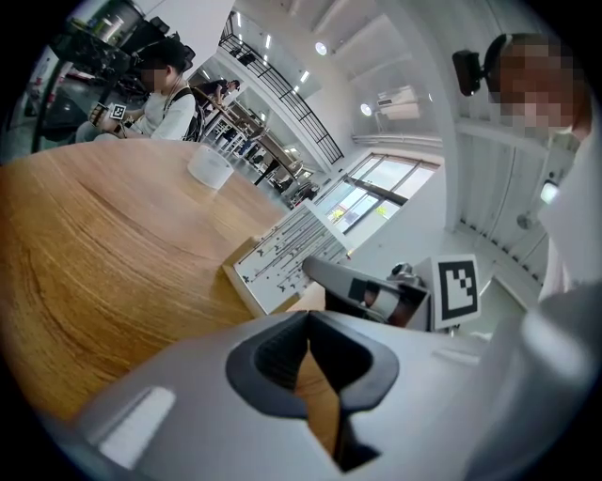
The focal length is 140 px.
Input: Find the depth of pixel (341,170). Report lengths in m. Leave out the unit.
Output: 5.06
Input: How far is pixel (356,130) from where the picture was taken, in m? Leave out the unit.
Output: 4.71
Input: What's the camera depth reading for pixel (398,163), in m? Leave out the unit.
Output: 3.88
Input: What is the depth value of pixel (283,174), in m? Leave out the unit.
Output: 5.04
Input: Camera distance of pixel (364,242), in m? Leave out the unit.
Output: 3.10
Input: how far between pixel (364,242) and pixel (378,178)
Report lengths in m. Leave out the unit.
Output: 2.62
Input: Which is closer to the camera if you compare pixel (284,301) and pixel (378,178)?
Output: pixel (284,301)
Input: Estimate the true distance between pixel (283,174) and pixel (356,130). Report lengths in m. Leave out the unit.
Output: 3.55
